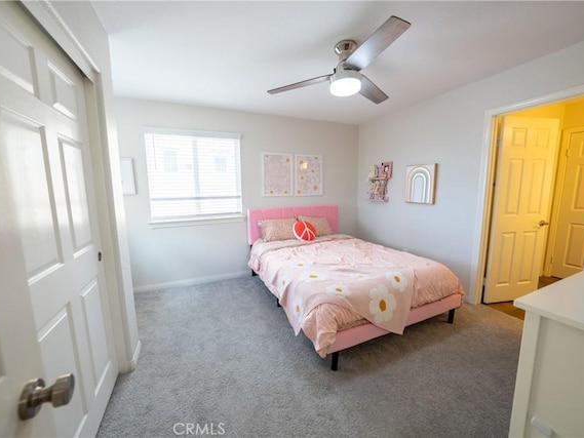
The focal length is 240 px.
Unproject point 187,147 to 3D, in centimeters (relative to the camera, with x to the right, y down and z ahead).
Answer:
(-138, -95, 315)

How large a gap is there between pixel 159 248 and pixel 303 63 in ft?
8.99

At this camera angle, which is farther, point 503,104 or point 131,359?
point 503,104

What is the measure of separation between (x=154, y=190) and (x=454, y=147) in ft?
12.0

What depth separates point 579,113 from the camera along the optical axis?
3155 mm

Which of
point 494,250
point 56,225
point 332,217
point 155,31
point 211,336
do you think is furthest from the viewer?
point 332,217

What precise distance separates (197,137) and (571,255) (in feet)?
17.3

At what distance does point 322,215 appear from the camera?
13.1ft

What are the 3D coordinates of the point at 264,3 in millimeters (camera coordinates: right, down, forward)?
(-171, -1305, 1461)

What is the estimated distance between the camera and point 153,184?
10.0ft

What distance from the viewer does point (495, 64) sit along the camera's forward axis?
2232mm

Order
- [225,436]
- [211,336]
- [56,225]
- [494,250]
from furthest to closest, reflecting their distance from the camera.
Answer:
[494,250] → [211,336] → [225,436] → [56,225]

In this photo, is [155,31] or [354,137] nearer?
[155,31]

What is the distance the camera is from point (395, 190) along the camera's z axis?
3631mm

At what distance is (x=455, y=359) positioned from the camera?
1920 millimetres

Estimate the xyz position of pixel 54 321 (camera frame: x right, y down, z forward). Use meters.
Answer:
(-1.02, 0.44, 1.02)

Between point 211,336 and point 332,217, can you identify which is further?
point 332,217

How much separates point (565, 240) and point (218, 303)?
4.69 metres

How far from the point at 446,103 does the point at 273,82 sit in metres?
2.03

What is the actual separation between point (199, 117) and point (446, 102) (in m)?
3.03

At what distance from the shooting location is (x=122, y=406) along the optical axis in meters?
1.49

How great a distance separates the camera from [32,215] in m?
0.89

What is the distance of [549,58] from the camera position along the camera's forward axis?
209 cm
